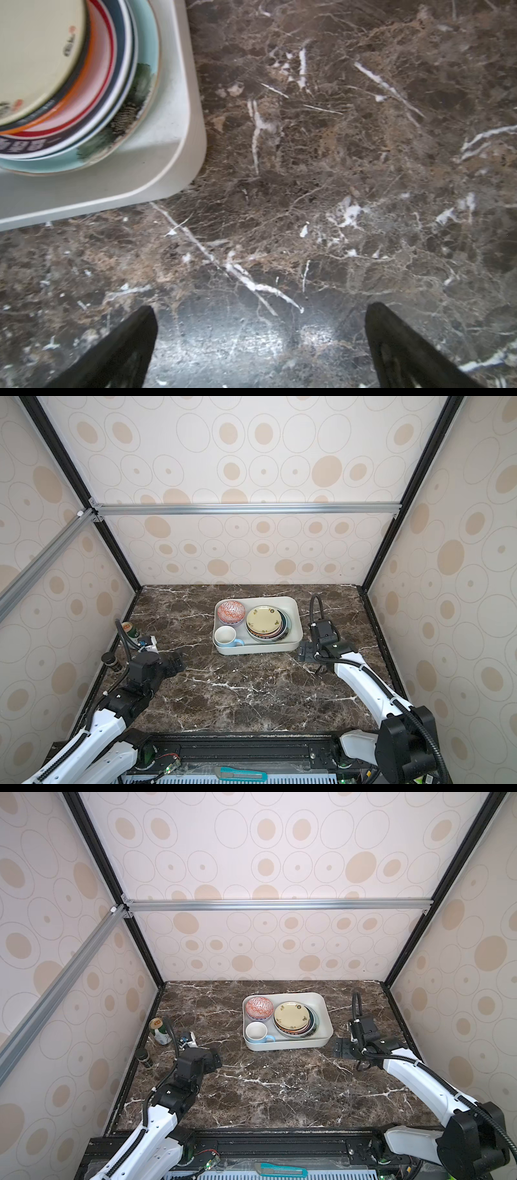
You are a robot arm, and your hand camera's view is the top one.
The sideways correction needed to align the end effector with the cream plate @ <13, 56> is 20.1 centimetres to the left.
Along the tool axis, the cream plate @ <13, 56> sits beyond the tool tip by 14.6 centimetres.
